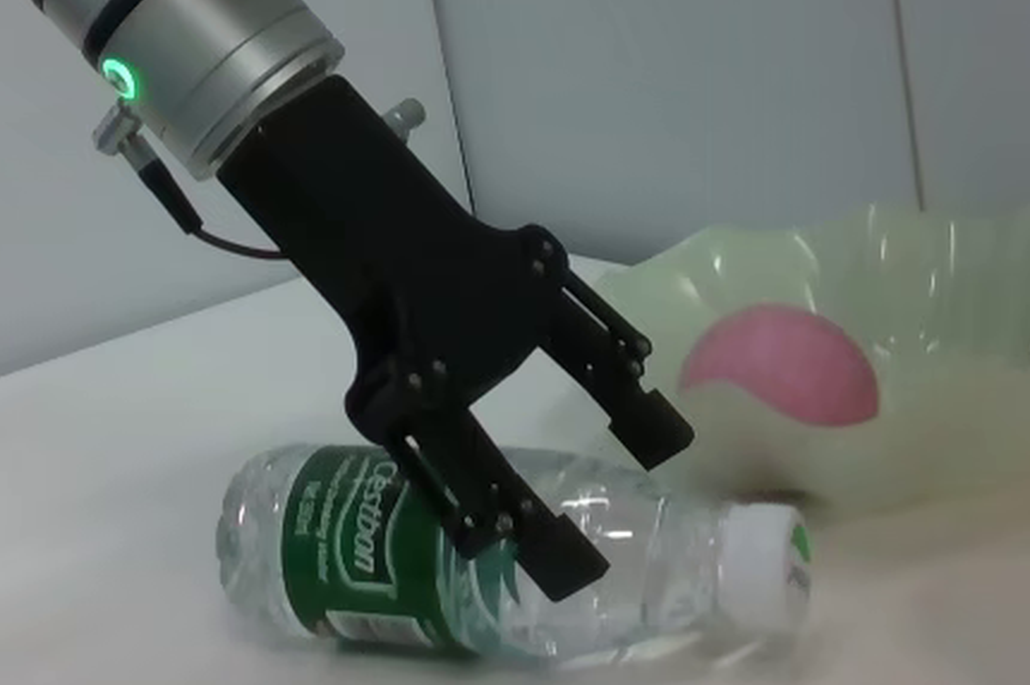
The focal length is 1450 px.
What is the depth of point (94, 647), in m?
0.489
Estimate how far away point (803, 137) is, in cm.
70.0
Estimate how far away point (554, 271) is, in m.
0.375
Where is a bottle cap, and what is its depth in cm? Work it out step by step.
Pixel: (762, 540)
Opposite edges: (765, 506), (765, 633)
Apparent size = 633 - 506 = 127 px
Physical size: about 3.3 cm
Depth = focal length * physical size / apparent size = 1450 * 3.3 / 127 = 37.7 cm
